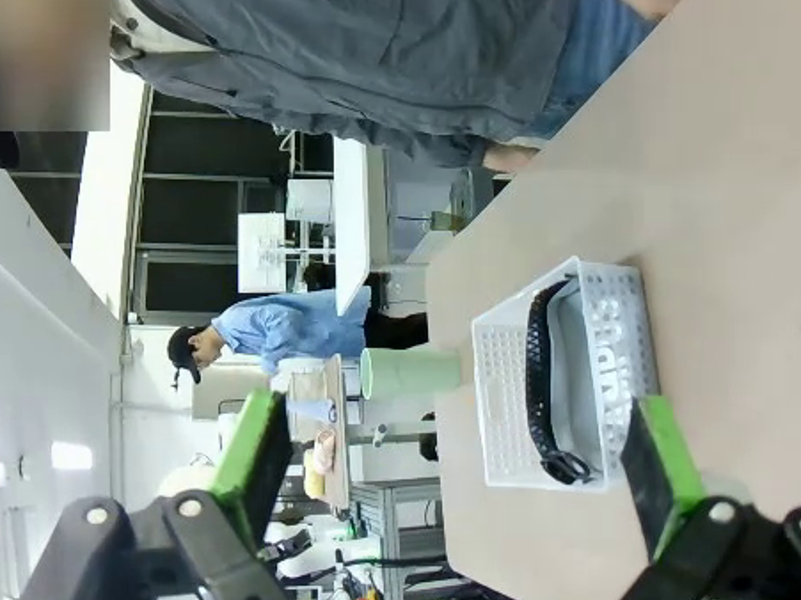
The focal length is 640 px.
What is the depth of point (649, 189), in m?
0.570
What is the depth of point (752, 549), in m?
0.087
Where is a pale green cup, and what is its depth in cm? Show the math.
Position in the image: (420, 370)
Opposite edges: (411, 350), (411, 394)
Apparent size = 394 - 350 = 44 px
Actual size ≈ 7.5 cm
Distance = focal length * actual size / apparent size = 640 * 7.5 / 44 = 109.1 cm
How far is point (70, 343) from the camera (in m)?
3.856
